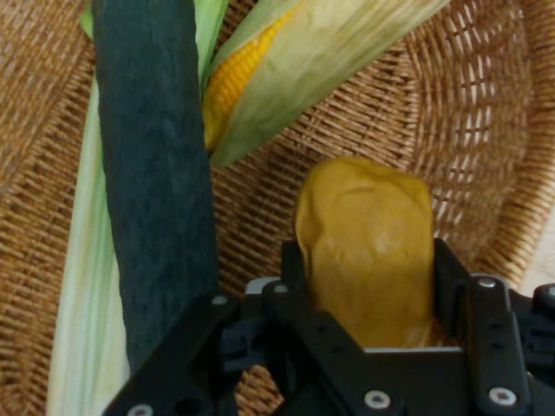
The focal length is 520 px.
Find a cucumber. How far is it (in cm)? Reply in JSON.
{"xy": [156, 191], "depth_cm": 19.3}
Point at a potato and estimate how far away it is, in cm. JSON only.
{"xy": [365, 251], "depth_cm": 16.8}
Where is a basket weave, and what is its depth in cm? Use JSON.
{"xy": [486, 113], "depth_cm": 24.5}
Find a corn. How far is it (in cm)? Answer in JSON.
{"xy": [286, 61], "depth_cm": 21.8}
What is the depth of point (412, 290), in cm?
16.8
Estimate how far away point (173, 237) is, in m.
0.19
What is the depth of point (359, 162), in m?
0.19
